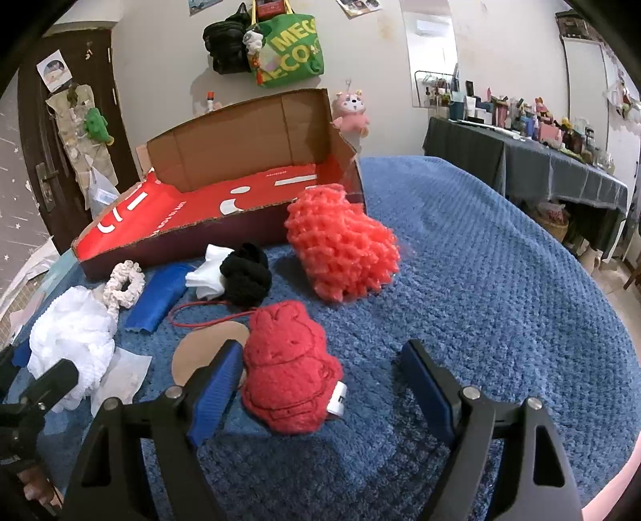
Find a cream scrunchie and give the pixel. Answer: (124, 284)
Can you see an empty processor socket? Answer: Nope.
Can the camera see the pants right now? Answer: Nope.
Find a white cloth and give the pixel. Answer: (208, 276)
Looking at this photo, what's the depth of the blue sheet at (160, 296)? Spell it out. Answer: Seventeen centimetres.
